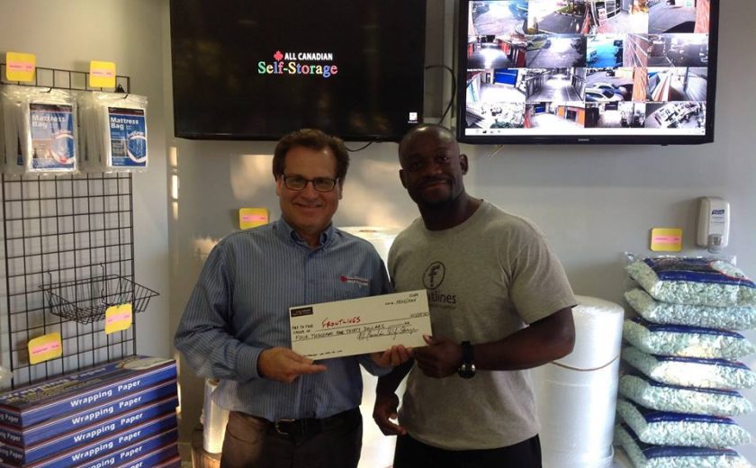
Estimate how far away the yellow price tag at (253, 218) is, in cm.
276.4
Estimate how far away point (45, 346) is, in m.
2.131
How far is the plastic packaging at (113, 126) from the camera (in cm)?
221.7
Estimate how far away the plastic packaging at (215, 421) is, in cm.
242.8
